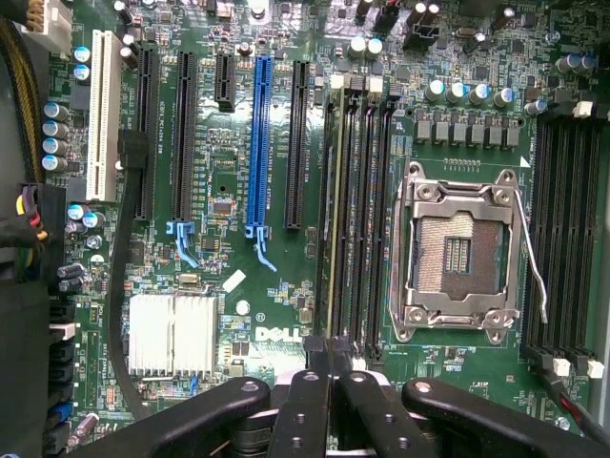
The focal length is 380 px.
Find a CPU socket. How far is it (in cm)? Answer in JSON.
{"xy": [454, 277], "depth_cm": 21.5}
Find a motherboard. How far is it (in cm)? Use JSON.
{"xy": [372, 172], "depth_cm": 21.2}
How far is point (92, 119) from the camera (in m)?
0.188
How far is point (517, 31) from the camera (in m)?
0.216
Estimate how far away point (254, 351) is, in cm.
21.1
